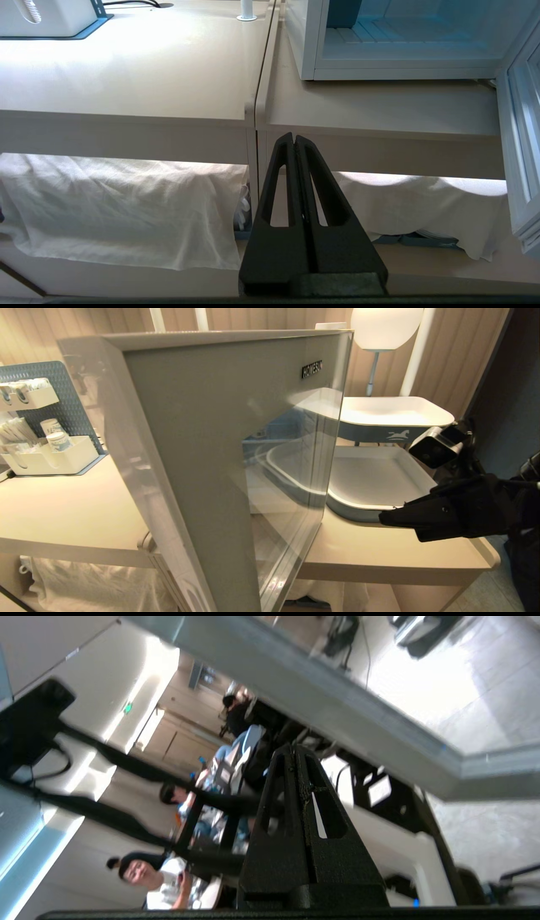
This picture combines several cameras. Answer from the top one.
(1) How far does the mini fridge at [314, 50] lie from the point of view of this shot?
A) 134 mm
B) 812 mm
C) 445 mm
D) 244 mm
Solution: C
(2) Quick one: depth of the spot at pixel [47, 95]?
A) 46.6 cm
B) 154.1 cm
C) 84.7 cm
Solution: A
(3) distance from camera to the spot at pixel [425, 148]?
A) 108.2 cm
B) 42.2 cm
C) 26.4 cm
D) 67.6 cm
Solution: B
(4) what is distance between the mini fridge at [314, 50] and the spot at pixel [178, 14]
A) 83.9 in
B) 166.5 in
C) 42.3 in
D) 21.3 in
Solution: D
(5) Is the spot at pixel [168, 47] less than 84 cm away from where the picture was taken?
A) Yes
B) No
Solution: A
